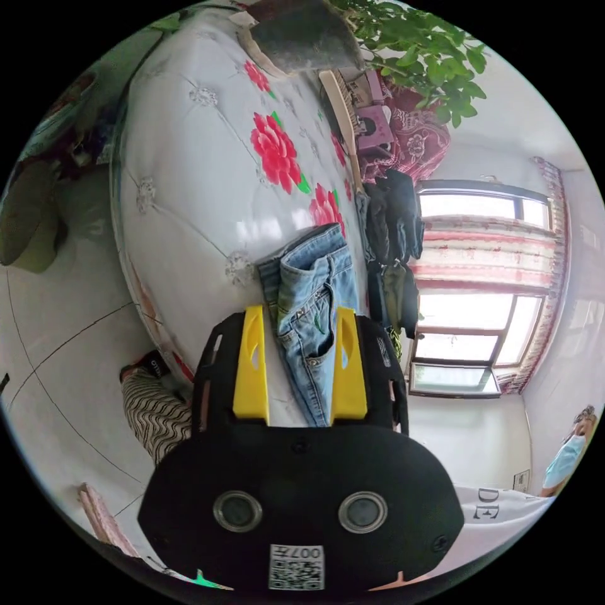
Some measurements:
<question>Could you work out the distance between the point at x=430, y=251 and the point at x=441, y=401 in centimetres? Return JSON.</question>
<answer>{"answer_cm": 231.5}</answer>
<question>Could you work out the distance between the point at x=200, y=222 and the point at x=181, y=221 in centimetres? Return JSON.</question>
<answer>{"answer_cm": 1.6}</answer>
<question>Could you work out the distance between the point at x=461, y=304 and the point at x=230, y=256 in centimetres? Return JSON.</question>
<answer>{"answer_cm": 287.5}</answer>
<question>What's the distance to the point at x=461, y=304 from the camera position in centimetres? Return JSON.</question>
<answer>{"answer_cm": 191.2}</answer>
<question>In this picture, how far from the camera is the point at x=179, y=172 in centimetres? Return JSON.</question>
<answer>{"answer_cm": 9.9}</answer>
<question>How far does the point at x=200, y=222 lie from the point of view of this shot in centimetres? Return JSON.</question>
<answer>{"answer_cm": 12.3}</answer>
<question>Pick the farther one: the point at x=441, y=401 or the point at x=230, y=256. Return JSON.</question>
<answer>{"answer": "point at x=441, y=401"}</answer>
